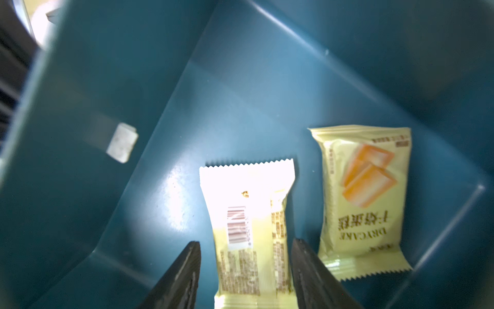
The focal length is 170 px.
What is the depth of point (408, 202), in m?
0.119
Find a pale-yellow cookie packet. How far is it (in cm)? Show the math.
Position in the image: (366, 153)
Edge pixels: (359, 125), (370, 274)
Size in the image = √((370 − 359)² + (274 − 125)²) = 149 px
Physical size ≈ 8.5 cm
Distance from the camera = focal length × physical size / size in the image = 170 × 8.5 / 149 = 9.7 cm
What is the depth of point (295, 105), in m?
0.111
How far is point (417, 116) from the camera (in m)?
0.107
